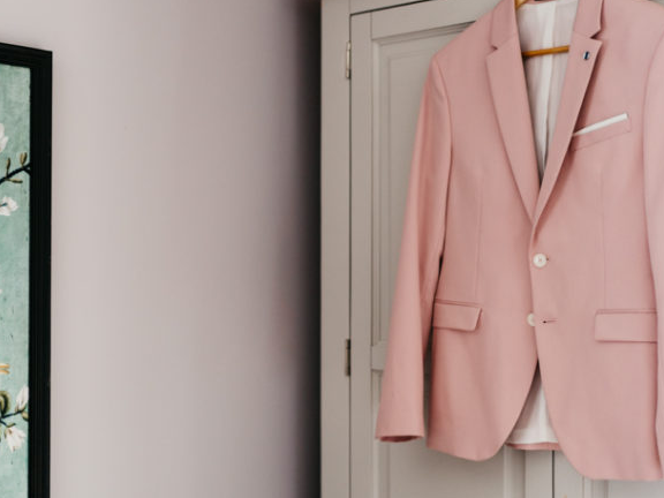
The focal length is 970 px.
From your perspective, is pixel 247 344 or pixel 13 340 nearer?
pixel 13 340

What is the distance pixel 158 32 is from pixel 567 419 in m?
1.19

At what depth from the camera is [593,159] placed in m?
1.81

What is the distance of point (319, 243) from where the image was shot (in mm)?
2534

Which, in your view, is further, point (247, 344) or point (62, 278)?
point (247, 344)

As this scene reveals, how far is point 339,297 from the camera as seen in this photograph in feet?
7.48

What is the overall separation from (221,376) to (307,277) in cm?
38

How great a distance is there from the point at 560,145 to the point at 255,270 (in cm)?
85

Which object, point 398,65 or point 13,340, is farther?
point 398,65

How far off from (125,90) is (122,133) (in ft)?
0.30

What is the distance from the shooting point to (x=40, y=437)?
6.11 feet

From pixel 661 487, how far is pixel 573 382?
249 mm

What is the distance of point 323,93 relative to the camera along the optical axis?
233 cm

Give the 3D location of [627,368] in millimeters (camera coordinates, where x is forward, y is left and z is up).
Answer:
(1755, -533, -216)

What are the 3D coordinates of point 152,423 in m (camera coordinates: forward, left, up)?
(2.10, 0.39, -0.38)

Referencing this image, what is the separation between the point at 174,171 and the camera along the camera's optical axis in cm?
216

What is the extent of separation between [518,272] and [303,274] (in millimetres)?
727

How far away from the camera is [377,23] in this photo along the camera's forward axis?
2.24 meters

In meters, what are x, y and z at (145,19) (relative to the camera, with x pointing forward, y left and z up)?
(2.11, 0.41, 0.50)

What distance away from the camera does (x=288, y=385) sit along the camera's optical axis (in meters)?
2.42

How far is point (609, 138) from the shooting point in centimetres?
180
